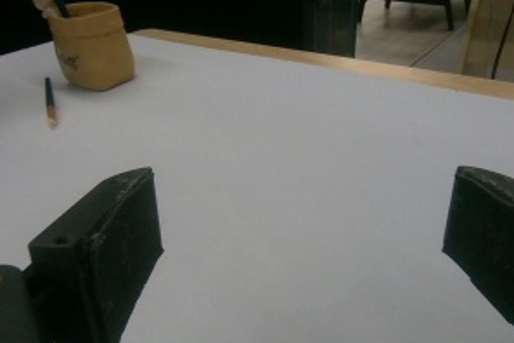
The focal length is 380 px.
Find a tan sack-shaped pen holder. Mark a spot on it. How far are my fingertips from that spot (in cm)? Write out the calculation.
Where the fingertips would meet: pixel (306, 220), depth ≈ 11.2 cm
Tan sack-shaped pen holder: pixel (89, 35), depth ≈ 38.3 cm
Ahead = object depth − fingertip depth = 38.3 − 11.2 = 27.1 cm
Right of the fingertips ≈ -20.1 cm
Down from the fingertips ≈ -17.4 cm
Straight-line distance = √(ahead² + right² + down²) = √(27.1² + (-20.1)² + (-17.4)²) = 38.0 cm
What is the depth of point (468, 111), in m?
0.329
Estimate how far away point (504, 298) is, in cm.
8.4
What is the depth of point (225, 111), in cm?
36.0
